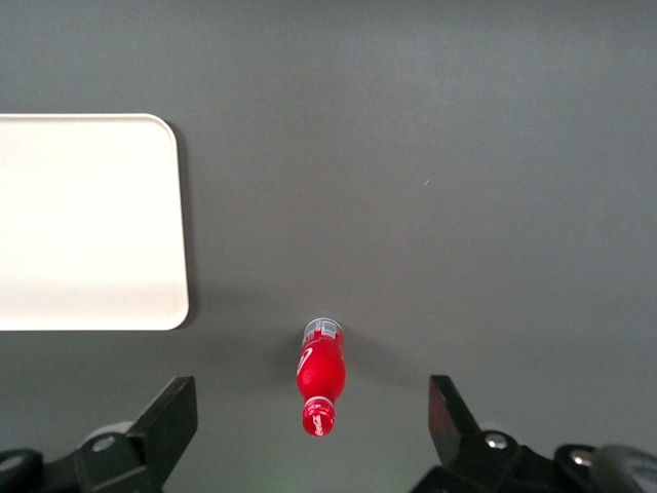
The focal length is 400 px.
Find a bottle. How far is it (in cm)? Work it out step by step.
Position in the image: (320, 370)
Endpoints: (297, 377), (345, 377)
Apparent size = 345 − 297 = 48 px
Physical size ≈ 5.0 cm
Depth = focal length × physical size ÷ apparent size = 400 × 5.0 ÷ 48 = 41.7 cm
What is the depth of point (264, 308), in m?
0.52
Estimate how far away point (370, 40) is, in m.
0.46
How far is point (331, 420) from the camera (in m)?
0.35
